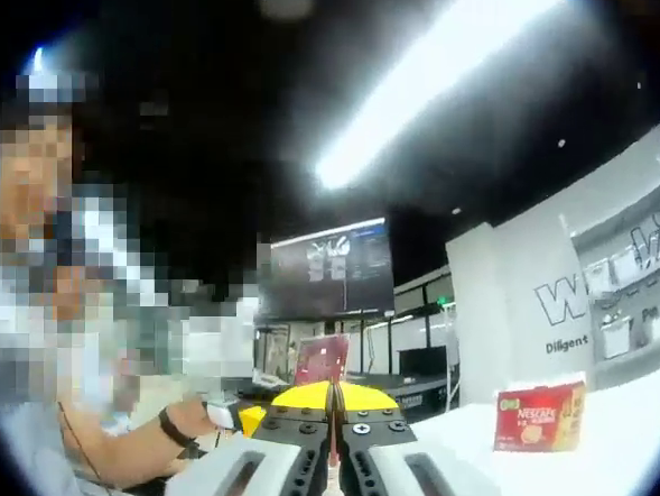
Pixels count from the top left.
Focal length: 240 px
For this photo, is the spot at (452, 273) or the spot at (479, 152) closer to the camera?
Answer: spot at (479, 152)
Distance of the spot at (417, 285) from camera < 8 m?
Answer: yes
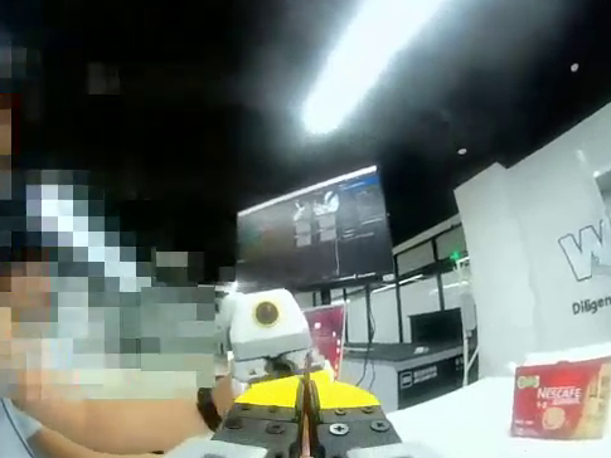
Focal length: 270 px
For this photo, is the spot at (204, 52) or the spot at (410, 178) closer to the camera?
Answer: spot at (204, 52)
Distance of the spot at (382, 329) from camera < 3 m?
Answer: no
